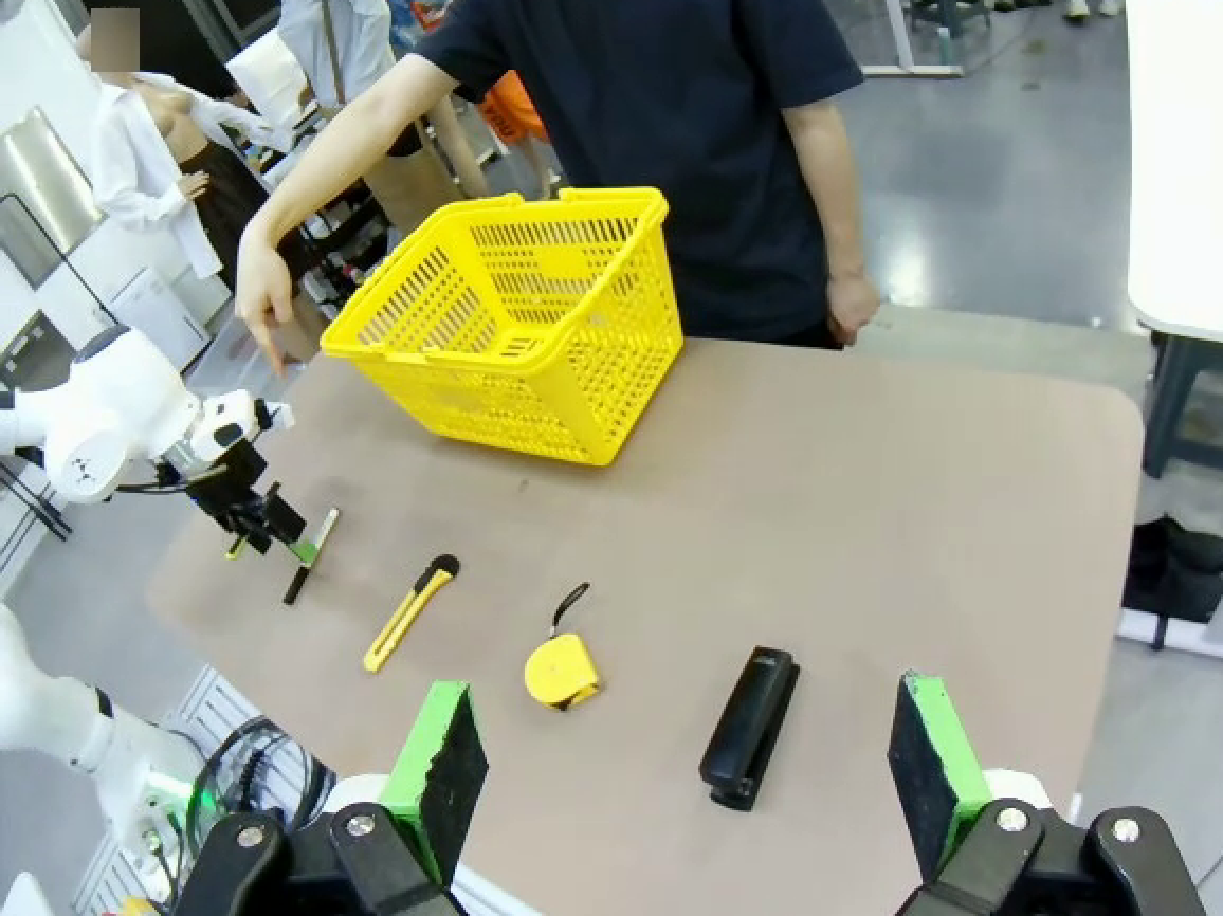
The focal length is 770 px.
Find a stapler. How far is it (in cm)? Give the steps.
Pixel: (750, 724)
Edge pixels: (719, 805), (775, 649)
Span in pixels = sqrt((775 - 719)**2 + (805 - 649)**2) = 166 px
Real span ~ 12.2 cm
Depth = focal length * real span / span in pixels = 770 * 12.2 / 166 = 56.6 cm
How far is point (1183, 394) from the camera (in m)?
1.343
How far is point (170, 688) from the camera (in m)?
2.143
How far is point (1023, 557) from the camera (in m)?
0.567
